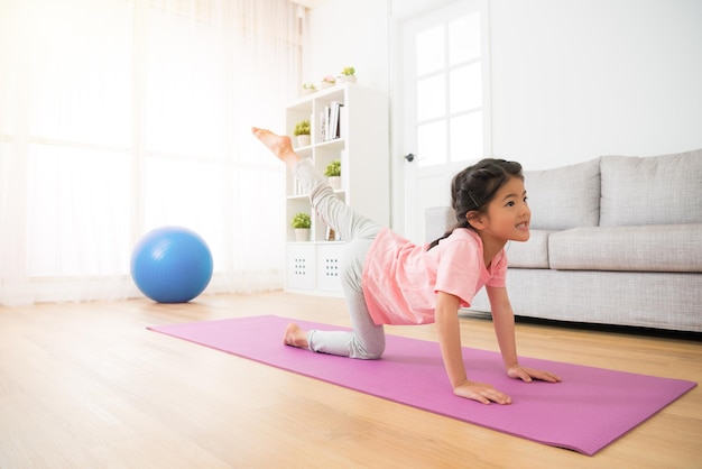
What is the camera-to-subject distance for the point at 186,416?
1073 mm

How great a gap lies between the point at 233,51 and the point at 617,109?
3.17 metres

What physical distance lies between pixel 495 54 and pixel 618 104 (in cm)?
98

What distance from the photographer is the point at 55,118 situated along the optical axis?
11.6ft

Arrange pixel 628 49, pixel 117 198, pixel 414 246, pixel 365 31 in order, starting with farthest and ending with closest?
pixel 365 31
pixel 117 198
pixel 628 49
pixel 414 246

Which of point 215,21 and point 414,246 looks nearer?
point 414,246

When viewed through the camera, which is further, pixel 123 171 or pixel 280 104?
pixel 280 104

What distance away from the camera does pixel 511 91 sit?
3461 millimetres

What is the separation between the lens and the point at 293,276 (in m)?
4.34

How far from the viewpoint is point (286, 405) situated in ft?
3.77

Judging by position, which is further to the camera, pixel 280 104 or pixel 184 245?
pixel 280 104

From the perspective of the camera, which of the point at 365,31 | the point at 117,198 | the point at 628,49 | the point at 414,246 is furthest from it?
the point at 365,31

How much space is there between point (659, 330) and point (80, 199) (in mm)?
3680

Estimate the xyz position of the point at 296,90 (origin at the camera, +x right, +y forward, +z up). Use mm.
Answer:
(-543, 4965, 1438)

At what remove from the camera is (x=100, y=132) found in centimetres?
375

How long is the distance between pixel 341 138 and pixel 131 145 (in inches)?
65.1

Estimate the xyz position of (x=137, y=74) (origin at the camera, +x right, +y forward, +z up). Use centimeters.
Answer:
(-170, 396, 127)

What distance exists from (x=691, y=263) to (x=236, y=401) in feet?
5.71

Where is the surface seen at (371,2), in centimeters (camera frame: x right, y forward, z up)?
(19, 445, 207)

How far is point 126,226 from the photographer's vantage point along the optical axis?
12.6ft

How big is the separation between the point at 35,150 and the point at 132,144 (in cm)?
68

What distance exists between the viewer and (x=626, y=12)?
115 inches

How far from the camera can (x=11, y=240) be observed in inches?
131
